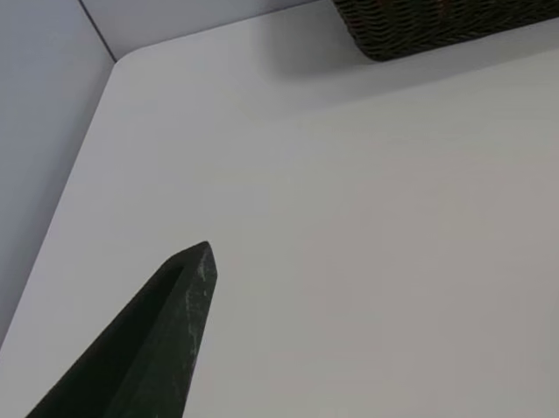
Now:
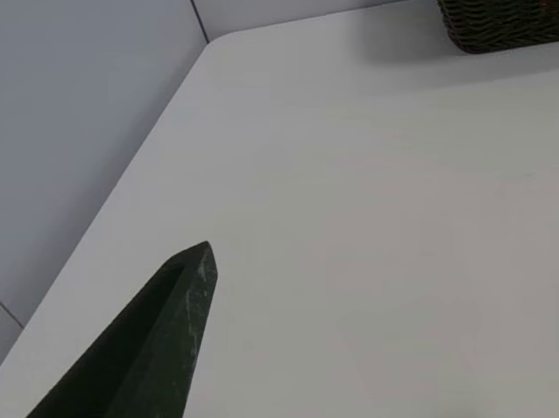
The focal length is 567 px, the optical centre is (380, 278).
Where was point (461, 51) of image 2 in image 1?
[368, 59]
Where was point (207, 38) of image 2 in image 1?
[113, 57]
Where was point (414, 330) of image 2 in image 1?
[352, 355]
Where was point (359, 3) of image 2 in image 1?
[258, 11]
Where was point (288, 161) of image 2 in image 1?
[214, 191]
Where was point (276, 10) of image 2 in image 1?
[179, 20]
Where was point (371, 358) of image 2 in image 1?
[316, 387]
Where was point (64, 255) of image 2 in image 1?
[3, 311]
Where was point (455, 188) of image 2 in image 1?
[375, 208]
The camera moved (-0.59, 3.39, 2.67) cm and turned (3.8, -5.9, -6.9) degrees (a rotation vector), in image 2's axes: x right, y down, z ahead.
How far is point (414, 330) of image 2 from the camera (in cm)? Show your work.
In image 1: (352, 355)
Lens distortion: small
With the camera's turn undone = (352, 355) rotated by (-3.8, 5.9, 6.9) degrees = (399, 393)
Parallax in y = 393 - 330 = 63 px
Pixels from centre = 393 - 278 = 115 px
Depth = (focal length · move down - pixels from centre · move ahead) / parallax = (567 · 3.39 - 115 · 2.67) / 63 = (1922.13 - 307.05) / 63 = 1615.08 / 63 = 25.6 cm
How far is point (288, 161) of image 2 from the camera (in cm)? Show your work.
In image 1: (214, 191)
Lens distortion: small
With the camera's turn undone = (214, 191) rotated by (-3.8, 5.9, 6.9) degrees = (286, 215)
Parallax in y = 215 - 161 = 54 px
Pixels from centre = 215 - 278 = -63 px
Depth = (focal length · move down - pixels from centre · move ahead) / parallax = (567 · 3.39 - (-63) · 2.67) / 54 = (1922.13 - (-168.21)) / 54 = 2090.34 / 54 = 38.7 cm
